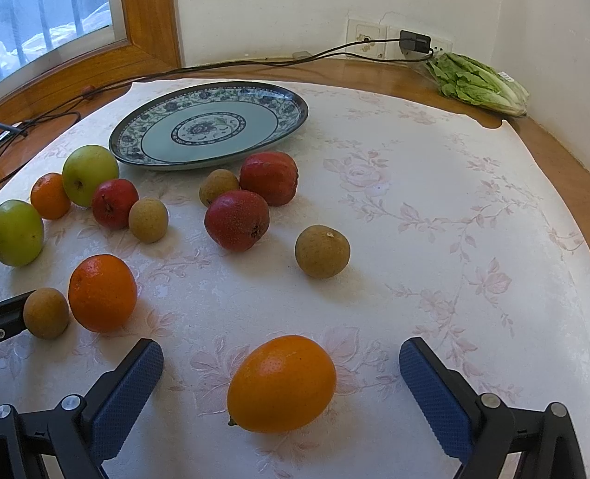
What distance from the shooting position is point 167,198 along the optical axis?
0.569 ft

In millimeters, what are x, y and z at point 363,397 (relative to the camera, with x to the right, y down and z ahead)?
(28, 62, 99)

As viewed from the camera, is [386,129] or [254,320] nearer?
[254,320]

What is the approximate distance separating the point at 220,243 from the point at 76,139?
27.8 centimetres

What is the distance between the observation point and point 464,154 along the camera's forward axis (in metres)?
0.232

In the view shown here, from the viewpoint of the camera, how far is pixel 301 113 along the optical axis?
22.4cm

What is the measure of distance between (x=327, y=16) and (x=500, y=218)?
0.505 metres

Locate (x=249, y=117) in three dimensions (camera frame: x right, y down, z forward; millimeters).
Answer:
(-42, -114, 248)

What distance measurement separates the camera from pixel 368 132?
0.805ft

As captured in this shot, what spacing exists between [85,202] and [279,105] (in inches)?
7.53

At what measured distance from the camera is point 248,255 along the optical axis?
0.145 m

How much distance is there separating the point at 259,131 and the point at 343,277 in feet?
0.497

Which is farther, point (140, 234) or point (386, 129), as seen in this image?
point (386, 129)

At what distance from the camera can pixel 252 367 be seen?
82mm

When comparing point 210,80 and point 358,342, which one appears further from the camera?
point 210,80

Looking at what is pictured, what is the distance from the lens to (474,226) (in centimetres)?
16.6

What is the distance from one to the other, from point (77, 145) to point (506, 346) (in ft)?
1.342

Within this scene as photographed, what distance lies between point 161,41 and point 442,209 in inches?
21.08

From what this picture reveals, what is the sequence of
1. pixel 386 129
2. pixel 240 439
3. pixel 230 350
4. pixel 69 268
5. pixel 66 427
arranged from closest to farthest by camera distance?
pixel 66 427 → pixel 240 439 → pixel 230 350 → pixel 69 268 → pixel 386 129

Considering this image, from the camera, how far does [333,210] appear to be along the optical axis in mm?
170

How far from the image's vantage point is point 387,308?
12.7cm

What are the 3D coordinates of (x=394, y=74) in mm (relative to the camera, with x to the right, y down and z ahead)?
(186, -308, 445)

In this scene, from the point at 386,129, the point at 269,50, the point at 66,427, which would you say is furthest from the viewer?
the point at 269,50
